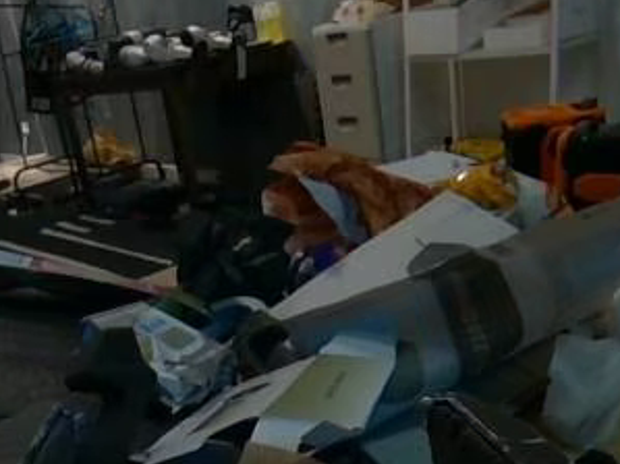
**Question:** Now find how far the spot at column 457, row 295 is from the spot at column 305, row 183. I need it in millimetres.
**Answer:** About 185 millimetres

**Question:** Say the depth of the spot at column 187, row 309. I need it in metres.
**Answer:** About 0.534 metres

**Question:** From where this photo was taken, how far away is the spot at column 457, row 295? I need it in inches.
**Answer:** About 19.0 inches

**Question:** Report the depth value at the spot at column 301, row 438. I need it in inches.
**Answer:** About 12.9 inches

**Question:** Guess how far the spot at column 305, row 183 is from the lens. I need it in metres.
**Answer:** About 0.632 metres

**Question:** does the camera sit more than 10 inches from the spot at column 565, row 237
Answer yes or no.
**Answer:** Yes

